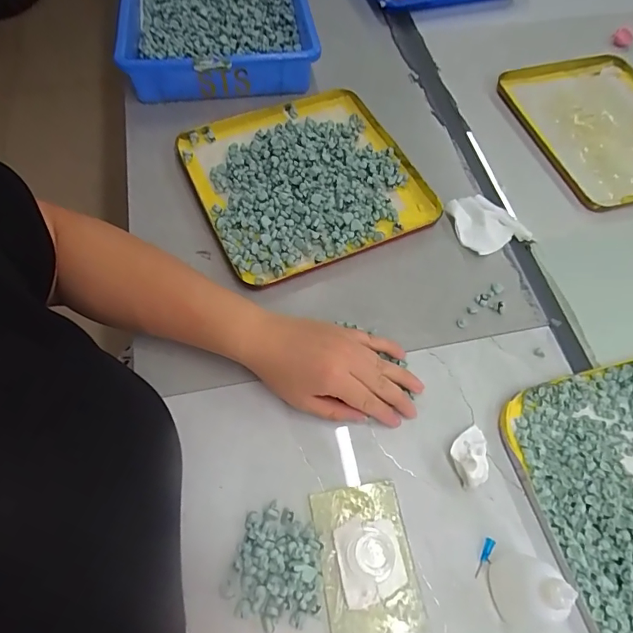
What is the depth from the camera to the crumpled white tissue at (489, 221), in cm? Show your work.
Opposite edges: (460, 243), (522, 224)
Physical span parallel to the image plane ~ 7.3 cm
Span in the image = sqrt((522 - 460)**2 + (243 - 224)**2) = 65 px
Focal length ~ 470 px
Depth = focal length * physical span / span in the image = 470 * 7.3 / 65 = 52.8 cm
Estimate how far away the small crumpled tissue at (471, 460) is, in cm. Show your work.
Opposite edges: (463, 431), (483, 483)
Physical span parallel to the image plane ~ 4.6 cm
Span in the image = sqrt((483 - 463)**2 + (483 - 431)**2) = 56 px
Depth = focal length * physical span / span in the image = 470 * 4.6 / 56 = 38.6 cm
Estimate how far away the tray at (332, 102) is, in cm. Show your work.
Opposite edges: (207, 218), (399, 147)
Physical span parallel to the image plane ~ 23.9 cm
Span in the image = sqrt((399 - 207)**2 + (218 - 147)**2) = 205 px
Depth = focal length * physical span / span in the image = 470 * 23.9 / 205 = 54.8 cm
